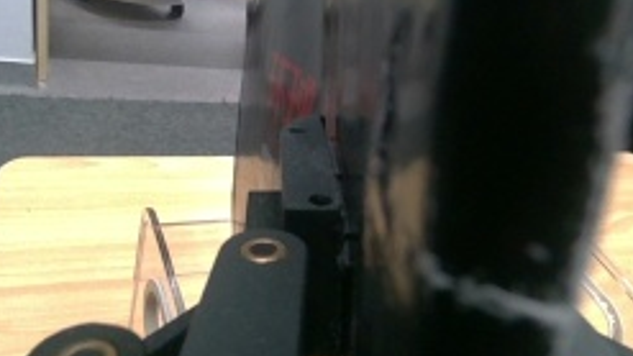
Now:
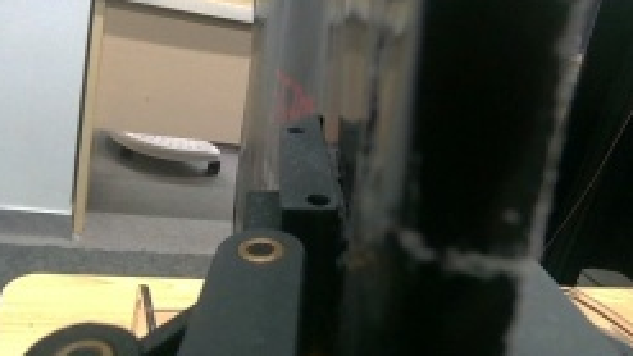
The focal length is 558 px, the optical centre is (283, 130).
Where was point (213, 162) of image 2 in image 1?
[177, 5]
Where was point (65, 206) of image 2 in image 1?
[26, 55]
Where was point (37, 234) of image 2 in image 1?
[1, 82]
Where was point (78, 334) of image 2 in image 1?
on the gripper
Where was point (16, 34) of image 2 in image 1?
out of view
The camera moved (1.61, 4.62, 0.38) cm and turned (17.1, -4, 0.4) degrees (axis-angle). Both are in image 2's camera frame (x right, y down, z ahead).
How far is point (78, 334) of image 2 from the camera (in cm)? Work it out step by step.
In image 1: it moves with the camera, so can't triangulate
Depth ≈ 6.1 cm
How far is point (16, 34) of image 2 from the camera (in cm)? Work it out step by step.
In image 1: out of view, so can't triangulate
Depth ≈ 133.6 cm
